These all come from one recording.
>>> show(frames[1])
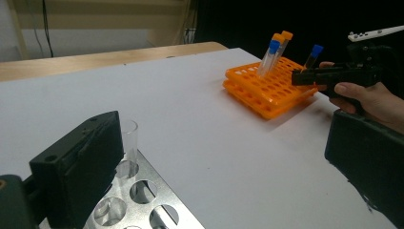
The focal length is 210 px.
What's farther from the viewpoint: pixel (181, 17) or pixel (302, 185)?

That would be pixel (181, 17).

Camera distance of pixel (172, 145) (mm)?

It's 280 millimeters away.

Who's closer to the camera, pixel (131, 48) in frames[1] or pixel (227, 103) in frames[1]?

Pixel (227, 103) in frames[1] sits closer.

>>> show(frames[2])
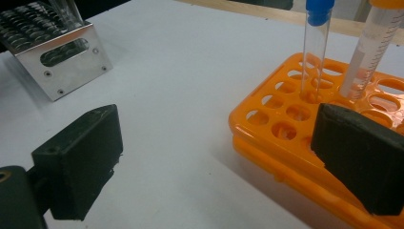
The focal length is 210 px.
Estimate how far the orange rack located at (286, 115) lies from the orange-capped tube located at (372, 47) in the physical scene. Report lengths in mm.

Looks like 67 millimeters.

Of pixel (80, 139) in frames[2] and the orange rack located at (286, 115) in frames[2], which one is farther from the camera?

The orange rack located at (286, 115) in frames[2] is further.

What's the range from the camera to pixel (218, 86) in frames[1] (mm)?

Looks like 441 millimeters.

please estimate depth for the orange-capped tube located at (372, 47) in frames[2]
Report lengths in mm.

Close to 130 millimeters.

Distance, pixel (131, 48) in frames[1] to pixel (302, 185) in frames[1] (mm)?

2072 millimeters

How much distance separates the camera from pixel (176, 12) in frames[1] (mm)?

1744 millimeters.

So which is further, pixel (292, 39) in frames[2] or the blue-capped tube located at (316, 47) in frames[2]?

pixel (292, 39) in frames[2]

